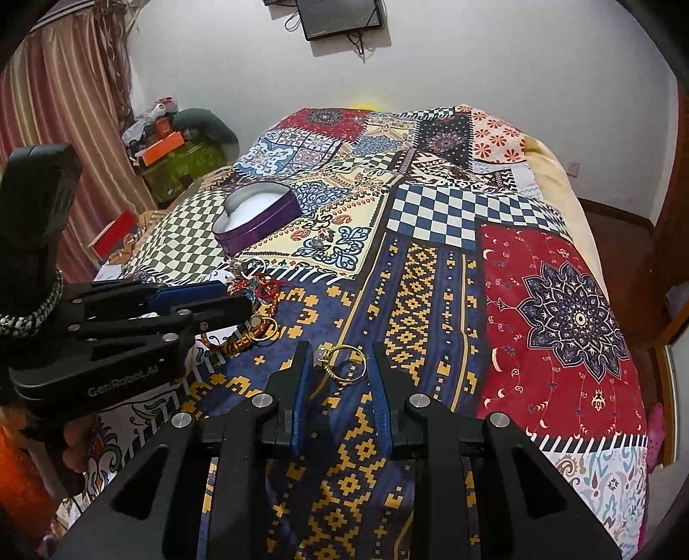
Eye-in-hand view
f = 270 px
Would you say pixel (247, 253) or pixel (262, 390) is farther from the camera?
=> Pixel (247, 253).
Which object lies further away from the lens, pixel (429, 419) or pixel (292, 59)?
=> Pixel (292, 59).
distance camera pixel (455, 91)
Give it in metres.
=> 0.965 m.
